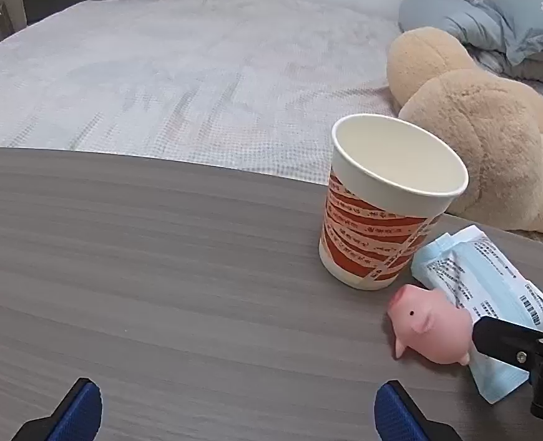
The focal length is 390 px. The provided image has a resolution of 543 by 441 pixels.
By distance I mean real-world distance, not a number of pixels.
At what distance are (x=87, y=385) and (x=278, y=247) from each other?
0.489 feet

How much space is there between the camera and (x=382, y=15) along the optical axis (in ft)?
4.778

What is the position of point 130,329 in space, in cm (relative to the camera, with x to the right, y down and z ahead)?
(-7.0, 5.3, 17.5)

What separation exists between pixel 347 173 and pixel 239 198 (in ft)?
0.342

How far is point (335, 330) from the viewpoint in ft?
0.629

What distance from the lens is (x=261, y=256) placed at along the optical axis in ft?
0.729

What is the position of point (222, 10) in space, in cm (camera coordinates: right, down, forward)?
(-14.0, -68.3, 109.3)

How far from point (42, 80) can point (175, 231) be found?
610 millimetres

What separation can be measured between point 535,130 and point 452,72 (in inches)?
4.30

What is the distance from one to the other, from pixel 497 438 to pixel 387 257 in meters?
0.118

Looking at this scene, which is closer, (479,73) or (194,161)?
(479,73)

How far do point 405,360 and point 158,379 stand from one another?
0.413ft

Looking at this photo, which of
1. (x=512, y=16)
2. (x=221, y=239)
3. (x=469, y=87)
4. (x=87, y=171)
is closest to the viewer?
(x=221, y=239)

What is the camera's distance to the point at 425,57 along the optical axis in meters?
0.563

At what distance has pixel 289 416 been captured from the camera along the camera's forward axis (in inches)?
6.06

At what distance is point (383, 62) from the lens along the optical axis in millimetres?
908

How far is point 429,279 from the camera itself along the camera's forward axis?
21.1 cm

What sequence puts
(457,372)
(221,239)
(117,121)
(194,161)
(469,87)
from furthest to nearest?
1. (117,121)
2. (194,161)
3. (469,87)
4. (221,239)
5. (457,372)

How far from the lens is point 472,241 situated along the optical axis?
0.222 metres

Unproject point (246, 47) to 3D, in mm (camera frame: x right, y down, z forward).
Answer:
(-48, -399, 811)

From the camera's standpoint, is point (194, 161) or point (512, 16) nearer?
point (194, 161)

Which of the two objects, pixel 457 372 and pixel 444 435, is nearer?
pixel 444 435

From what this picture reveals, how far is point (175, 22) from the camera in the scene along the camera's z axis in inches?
36.68
